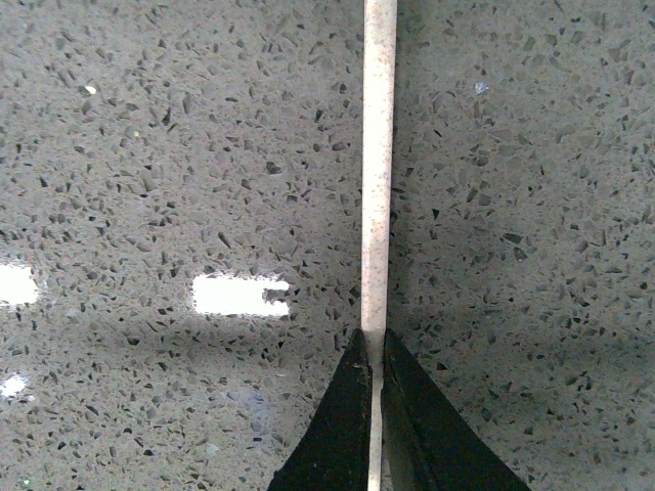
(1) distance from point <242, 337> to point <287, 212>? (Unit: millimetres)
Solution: 35 millimetres.
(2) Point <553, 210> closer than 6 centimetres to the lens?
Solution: No.
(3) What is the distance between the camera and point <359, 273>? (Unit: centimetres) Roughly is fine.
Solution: 10 centimetres.
